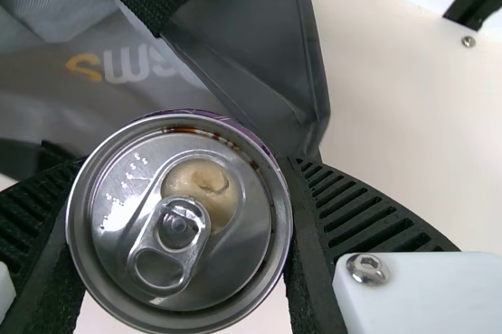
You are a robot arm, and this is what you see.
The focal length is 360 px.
Q: Please check if the round metal can seen at x=178, y=217's width goes beyond 3 cm. Return a boolean.
A: True
